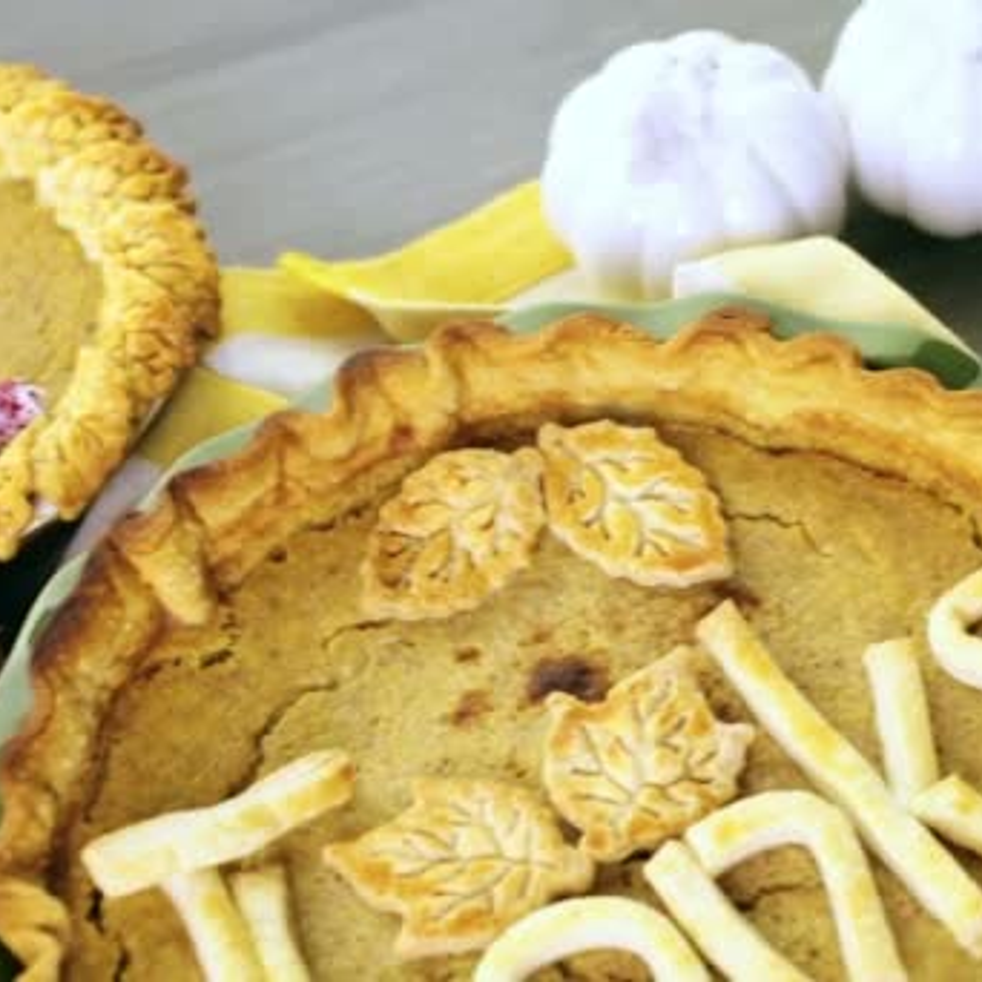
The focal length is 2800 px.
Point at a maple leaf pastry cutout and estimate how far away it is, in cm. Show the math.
Pixel: (460, 862)
Edges: (345, 880), (584, 854)
Size in the image = √((584 − 345)² + (880 − 854)²) = 240 px
Actual size ≈ 4.5 cm
Distance from the camera = focal length × actual size / size in the image = 2800 × 4.5 / 240 = 52.5 cm
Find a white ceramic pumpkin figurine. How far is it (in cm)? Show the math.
Pixel: (690, 159)
Edges: (546, 199), (836, 119)
Size in the image = √((836 − 546)² + (199 − 119)²) = 301 px
Actual size ≈ 7.0 cm
Distance from the camera = focal length × actual size / size in the image = 2800 × 7.0 / 301 = 65.1 cm
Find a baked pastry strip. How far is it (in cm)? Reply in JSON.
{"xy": [854, 785], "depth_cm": 52.6}
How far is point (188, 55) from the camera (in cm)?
80.5
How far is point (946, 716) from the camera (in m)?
0.55
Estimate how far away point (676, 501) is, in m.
0.57
